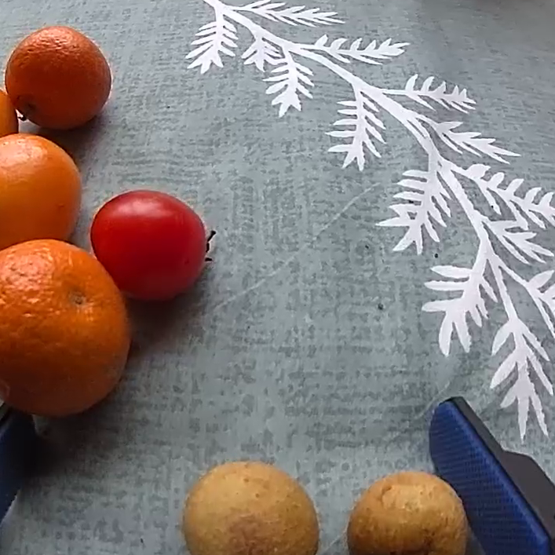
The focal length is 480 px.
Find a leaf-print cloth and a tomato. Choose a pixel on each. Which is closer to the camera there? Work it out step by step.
Leaf-print cloth: pixel (361, 116), depth ≈ 16.7 cm
Tomato: pixel (147, 240), depth ≈ 11.2 cm
Compare the depths: 11.2 < 16.7
Answer: tomato
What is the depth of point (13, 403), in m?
0.094
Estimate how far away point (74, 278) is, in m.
0.097
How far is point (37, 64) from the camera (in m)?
0.143
